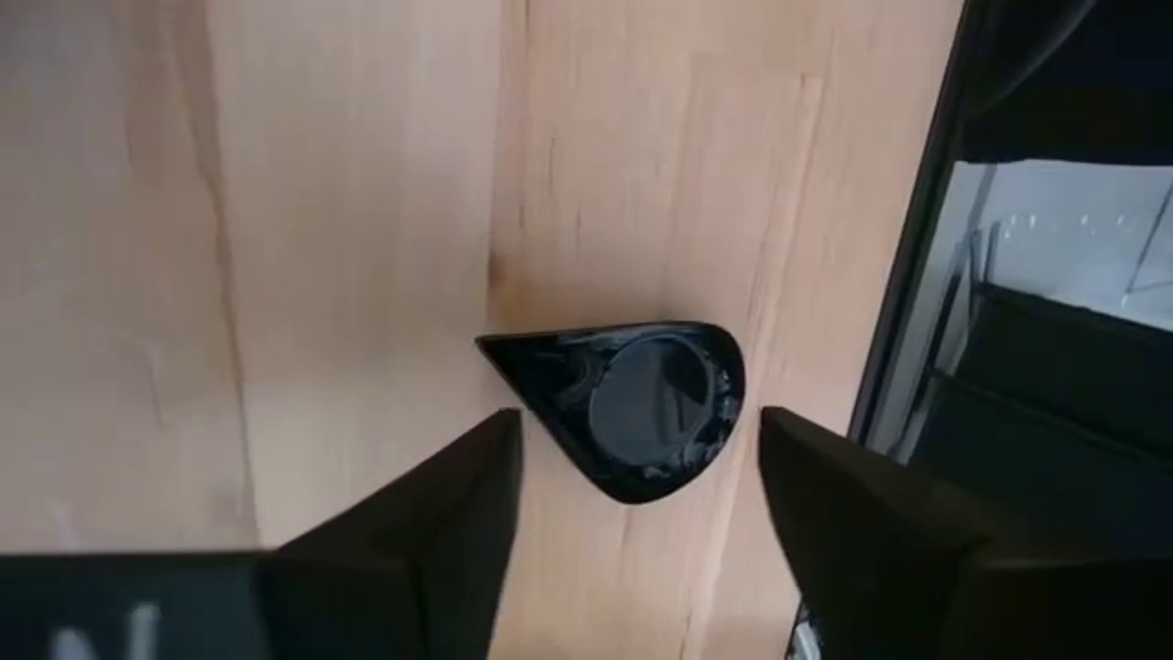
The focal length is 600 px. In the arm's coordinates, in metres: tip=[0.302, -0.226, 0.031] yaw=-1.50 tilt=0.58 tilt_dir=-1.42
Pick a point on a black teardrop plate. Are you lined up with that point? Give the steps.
Black teardrop plate: pixel (629, 407)
Spot straight below the gripper: (586, 401)
Gap right in the picture ≈ 0.012 m
Gap up in the picture ≈ -0.004 m
Picture right, in the arm's axes = (cos(yaw), sin(yaw)) = (cos(-1.50), sin(-1.50)) = (0.071, -0.997)
Picture up, in the arm's axes = (-sin(yaw), cos(yaw)) = (0.997, 0.071)
Move = gap right × picture right + gap up × picture up = 0.012 × (0.071, -0.997) + (-0.004) × (0.997, 0.071) = (-0.003, -0.012) m
New position = tip + move = (0.302, -0.226) + (-0.003, -0.012) = (0.299, -0.238) m
Length of the move = √((-0.003)² + (-0.012)²) = 0.012 m
Lined up (within 0.02 m)? 0.012 < 0.02, so yes
